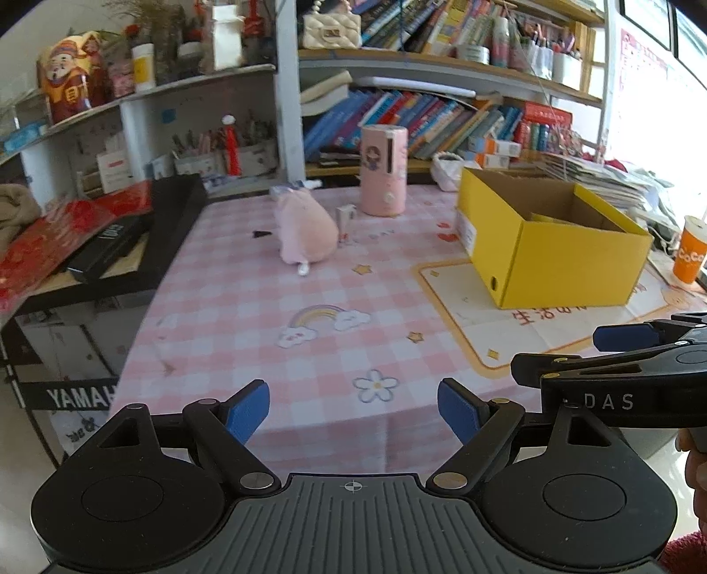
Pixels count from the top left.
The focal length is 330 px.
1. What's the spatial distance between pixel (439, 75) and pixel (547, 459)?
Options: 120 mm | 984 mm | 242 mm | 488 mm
984 mm
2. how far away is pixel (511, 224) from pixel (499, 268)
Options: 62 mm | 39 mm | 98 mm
62 mm
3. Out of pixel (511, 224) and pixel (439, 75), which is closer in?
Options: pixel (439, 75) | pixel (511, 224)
pixel (511, 224)
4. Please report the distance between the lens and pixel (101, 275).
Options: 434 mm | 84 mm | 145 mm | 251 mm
434 mm
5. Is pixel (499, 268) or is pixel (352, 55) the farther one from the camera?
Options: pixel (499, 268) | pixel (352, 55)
pixel (352, 55)
